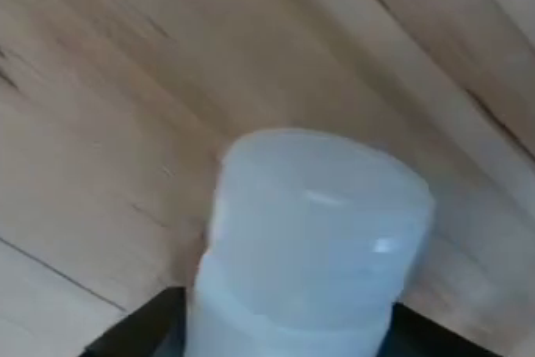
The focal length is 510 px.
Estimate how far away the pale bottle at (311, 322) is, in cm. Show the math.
Physical span: about 3.6 cm
Endpoints: (195, 276), (378, 349)
Span in pixels = sqrt((378 - 195)^2 + (349 - 276)^2) = 197 px
Distance from the camera = focal length * physical span / span in pixels = 510 * 3.6 / 197 = 9.3 cm
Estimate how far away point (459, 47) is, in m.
0.089
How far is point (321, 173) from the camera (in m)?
0.083
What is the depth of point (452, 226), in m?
0.109
